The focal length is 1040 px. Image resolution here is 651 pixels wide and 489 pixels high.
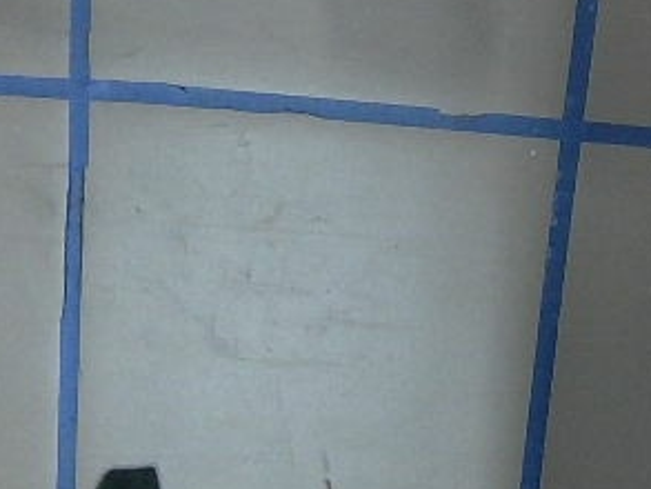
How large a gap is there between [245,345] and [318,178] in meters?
0.093

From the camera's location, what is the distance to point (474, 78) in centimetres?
48.7

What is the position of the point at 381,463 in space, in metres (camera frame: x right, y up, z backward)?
(0.029, -0.112, -0.531)

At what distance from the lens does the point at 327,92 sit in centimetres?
49.7

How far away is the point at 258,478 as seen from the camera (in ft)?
1.776

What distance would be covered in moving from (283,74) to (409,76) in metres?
0.061

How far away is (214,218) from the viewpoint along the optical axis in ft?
1.695

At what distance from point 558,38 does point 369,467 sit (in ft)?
0.765

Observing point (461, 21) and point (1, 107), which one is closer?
point (461, 21)

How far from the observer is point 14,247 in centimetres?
53.3

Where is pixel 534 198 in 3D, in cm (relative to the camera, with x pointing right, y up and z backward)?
(10.0, 2.2, -49.4)

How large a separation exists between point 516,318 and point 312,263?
10.4 centimetres

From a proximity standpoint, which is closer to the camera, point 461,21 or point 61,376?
point 461,21

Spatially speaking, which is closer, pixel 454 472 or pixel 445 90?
pixel 445 90

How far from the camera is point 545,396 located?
1.683 ft

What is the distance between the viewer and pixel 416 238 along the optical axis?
1.659 ft

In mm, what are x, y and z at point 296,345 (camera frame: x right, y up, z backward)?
(-14, -51, -524)

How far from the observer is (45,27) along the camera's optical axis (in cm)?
50.8

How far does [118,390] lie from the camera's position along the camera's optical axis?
54.1 cm

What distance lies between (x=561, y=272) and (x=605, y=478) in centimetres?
10.9

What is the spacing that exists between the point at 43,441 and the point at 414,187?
234mm
